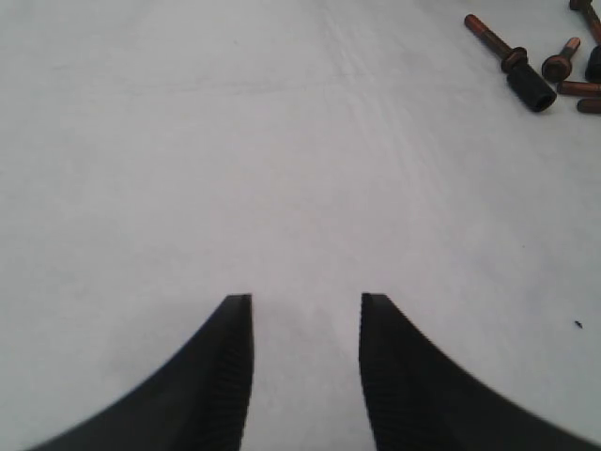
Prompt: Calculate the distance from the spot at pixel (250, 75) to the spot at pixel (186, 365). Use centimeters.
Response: 24.9

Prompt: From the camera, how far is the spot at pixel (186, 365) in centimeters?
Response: 8.2

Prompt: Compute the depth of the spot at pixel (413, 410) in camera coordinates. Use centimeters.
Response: 7.3

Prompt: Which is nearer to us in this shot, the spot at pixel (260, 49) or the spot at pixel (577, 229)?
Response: spot at pixel (577, 229)

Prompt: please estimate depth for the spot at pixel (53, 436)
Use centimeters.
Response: 16.6

